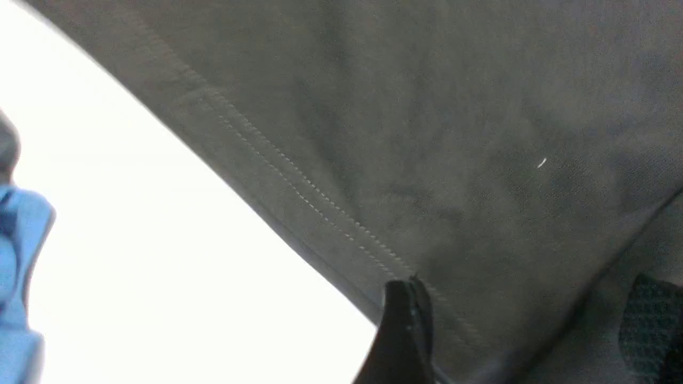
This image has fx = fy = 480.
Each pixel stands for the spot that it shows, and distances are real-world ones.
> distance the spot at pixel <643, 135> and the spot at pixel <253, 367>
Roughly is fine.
approx. 18 centimeters
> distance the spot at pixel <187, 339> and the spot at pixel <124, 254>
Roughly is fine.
approx. 5 centimeters
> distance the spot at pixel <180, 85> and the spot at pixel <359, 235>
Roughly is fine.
approx. 9 centimeters
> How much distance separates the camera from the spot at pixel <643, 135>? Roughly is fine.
approx. 15 centimeters
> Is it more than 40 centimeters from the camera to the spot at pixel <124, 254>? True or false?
false
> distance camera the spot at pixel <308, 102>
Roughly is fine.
approx. 17 centimeters
